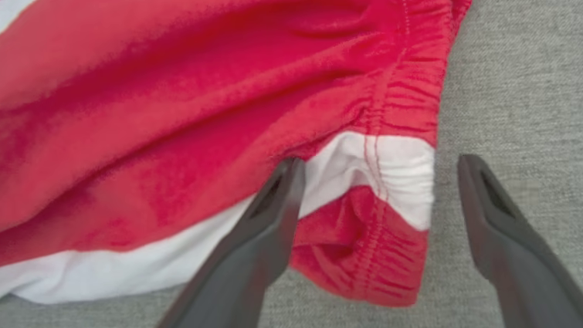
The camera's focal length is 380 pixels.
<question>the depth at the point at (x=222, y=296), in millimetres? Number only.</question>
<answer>73</answer>
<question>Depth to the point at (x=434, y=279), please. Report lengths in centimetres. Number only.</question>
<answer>11.8</answer>
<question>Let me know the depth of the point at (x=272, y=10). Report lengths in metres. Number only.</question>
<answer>0.114</answer>
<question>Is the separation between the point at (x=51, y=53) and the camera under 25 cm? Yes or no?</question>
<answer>yes</answer>
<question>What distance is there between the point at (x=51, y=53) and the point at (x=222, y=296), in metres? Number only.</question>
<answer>0.094</answer>
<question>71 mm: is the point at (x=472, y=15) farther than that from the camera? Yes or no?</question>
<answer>yes</answer>
